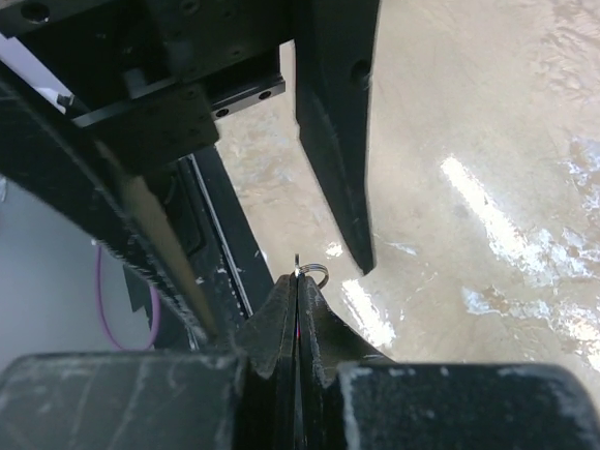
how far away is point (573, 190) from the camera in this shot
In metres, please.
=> It's roughly 0.289 metres from the lens.
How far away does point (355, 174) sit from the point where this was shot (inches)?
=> Its depth is about 5.5 inches.
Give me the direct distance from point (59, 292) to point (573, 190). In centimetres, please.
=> It's about 58.0 centimetres.
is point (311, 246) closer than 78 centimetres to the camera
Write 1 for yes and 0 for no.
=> 1
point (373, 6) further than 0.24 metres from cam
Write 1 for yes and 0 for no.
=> 0
